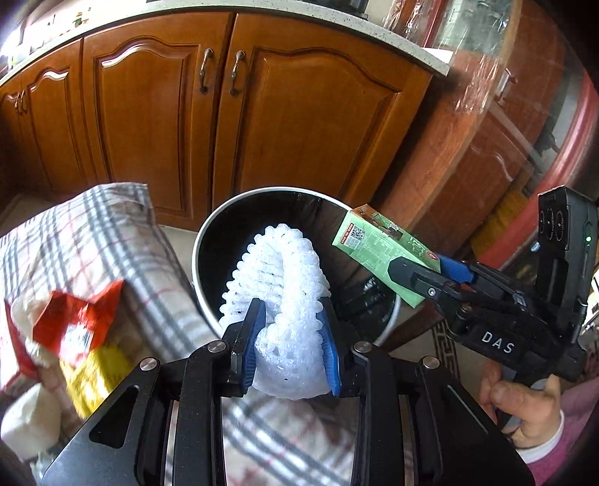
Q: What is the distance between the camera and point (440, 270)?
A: Around 15.3 cm
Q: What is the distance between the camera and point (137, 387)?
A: Around 5.0 cm
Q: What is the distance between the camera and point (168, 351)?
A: Around 13.8 cm
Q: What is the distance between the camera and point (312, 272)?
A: Around 11.5 cm
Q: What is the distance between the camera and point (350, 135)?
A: Around 49.3 cm
